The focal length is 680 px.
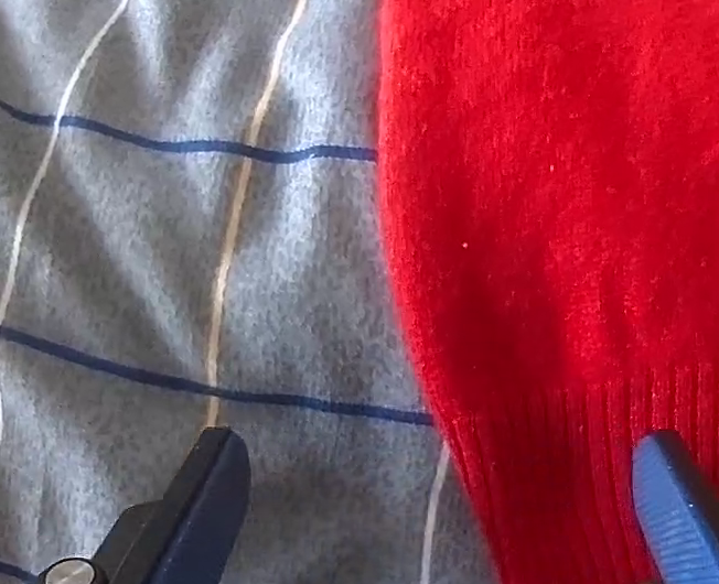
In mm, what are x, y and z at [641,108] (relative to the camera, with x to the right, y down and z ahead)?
(58, -38, 129)

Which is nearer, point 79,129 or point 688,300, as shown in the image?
point 688,300

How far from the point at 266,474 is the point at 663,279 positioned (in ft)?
0.284

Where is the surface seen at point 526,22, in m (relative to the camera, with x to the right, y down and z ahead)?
(0.036, -0.059, 0.138)

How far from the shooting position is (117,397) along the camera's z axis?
13.1 centimetres

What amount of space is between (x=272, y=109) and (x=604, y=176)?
0.071 meters

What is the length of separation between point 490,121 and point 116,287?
84mm

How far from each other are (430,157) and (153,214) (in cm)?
5.9

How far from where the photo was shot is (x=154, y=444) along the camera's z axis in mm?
130

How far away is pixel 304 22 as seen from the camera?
152 millimetres

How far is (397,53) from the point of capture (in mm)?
139

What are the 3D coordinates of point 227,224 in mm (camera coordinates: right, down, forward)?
(-27, -14, 138)

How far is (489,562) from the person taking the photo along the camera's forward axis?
0.424 ft

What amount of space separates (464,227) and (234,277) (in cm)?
4.7

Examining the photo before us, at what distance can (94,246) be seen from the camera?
0.138 meters

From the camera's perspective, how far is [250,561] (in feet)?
0.418

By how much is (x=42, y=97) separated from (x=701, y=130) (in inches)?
5.92

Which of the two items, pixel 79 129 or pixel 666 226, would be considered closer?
pixel 666 226

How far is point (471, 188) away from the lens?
0.130 m

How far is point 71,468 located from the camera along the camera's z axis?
5.03 inches
